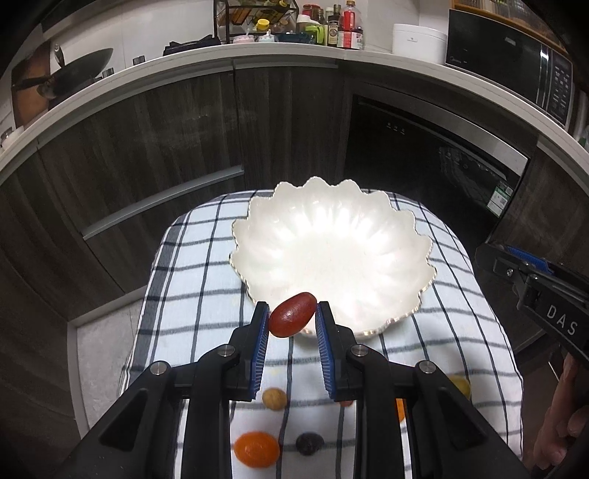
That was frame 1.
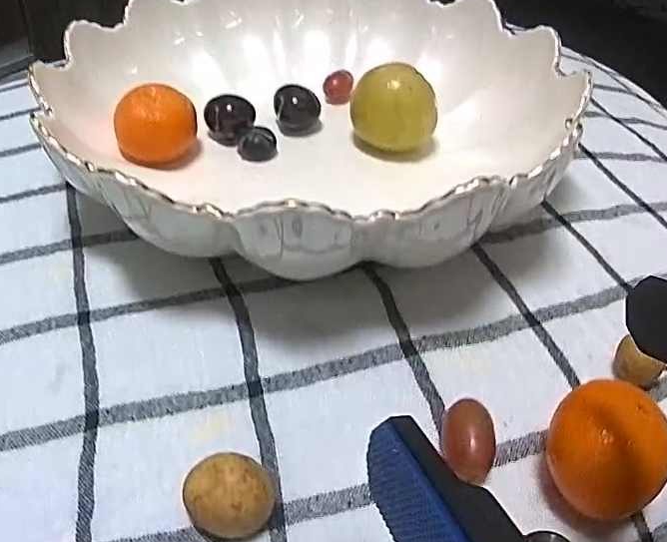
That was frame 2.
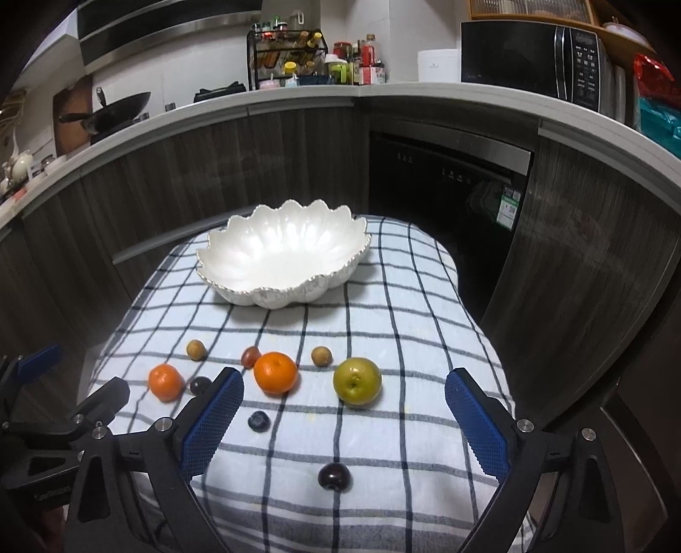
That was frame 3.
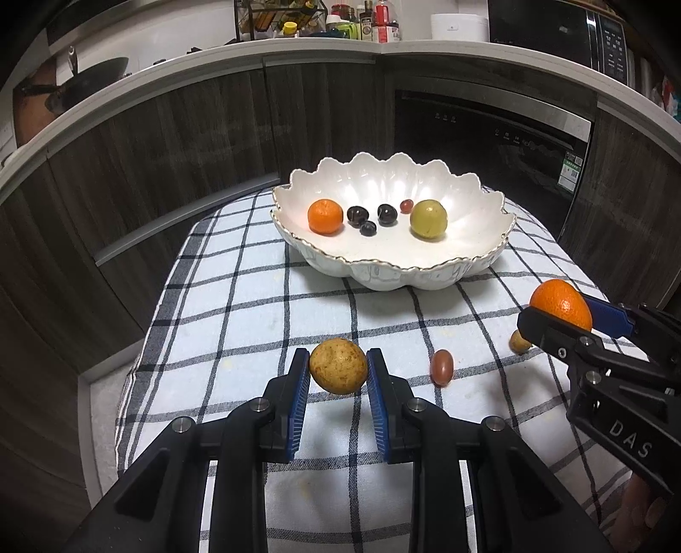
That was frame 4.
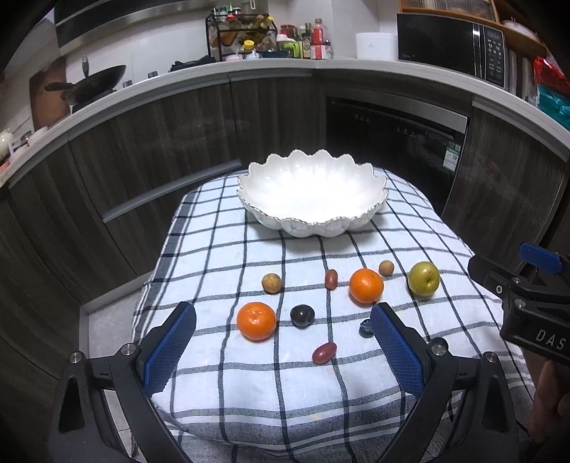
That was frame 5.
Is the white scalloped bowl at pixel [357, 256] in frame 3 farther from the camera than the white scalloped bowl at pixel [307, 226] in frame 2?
yes

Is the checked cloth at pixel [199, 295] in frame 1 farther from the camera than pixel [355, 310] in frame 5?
yes

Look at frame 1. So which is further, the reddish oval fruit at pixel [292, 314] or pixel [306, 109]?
pixel [306, 109]

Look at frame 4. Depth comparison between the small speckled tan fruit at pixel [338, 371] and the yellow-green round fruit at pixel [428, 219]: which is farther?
the yellow-green round fruit

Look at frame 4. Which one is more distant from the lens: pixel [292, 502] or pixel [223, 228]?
pixel [223, 228]

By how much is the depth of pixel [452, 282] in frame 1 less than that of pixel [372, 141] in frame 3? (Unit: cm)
48.4 centimeters

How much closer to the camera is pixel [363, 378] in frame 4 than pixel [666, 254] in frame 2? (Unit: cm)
17.6 centimeters

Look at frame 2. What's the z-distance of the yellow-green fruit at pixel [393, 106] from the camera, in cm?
roughly 31.0 centimeters

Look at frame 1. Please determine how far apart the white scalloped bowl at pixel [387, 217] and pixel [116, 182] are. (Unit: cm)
roughly 68.5 centimeters

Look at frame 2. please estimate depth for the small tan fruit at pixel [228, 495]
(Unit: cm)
roughly 16.5 centimeters

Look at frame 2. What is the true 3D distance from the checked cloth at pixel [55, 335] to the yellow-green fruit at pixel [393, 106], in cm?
roughly 19.9 centimeters

